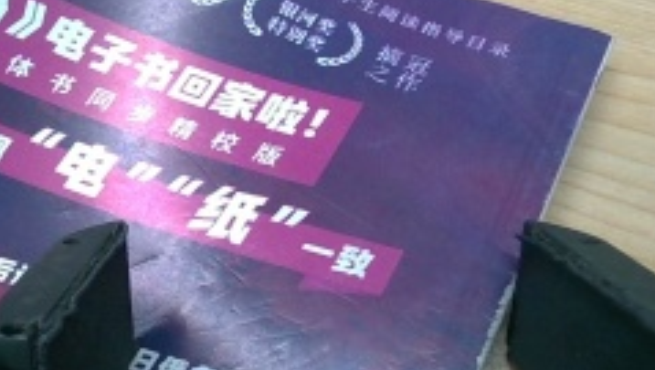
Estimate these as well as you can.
Is the spot at (x=472, y=324) out past 2 inches from the camera?
Answer:
yep
As seen in the photo, which lies farther from the camera: the spot at (x=368, y=294) or the spot at (x=294, y=26)?
Answer:
the spot at (x=294, y=26)
For this image, determine the depth of the spot at (x=149, y=297). Roughly is fine.
Answer:
about 4 inches
the camera and the spot at (x=387, y=217) less than 2.7 inches apart?
Answer:
nope
How far is the spot at (x=406, y=195) from me, looking through this camera? Roughly is fine.
Answer:
about 5 inches
Find the depth of the spot at (x=206, y=215). Roughly is fine.
Answer:
about 5 inches
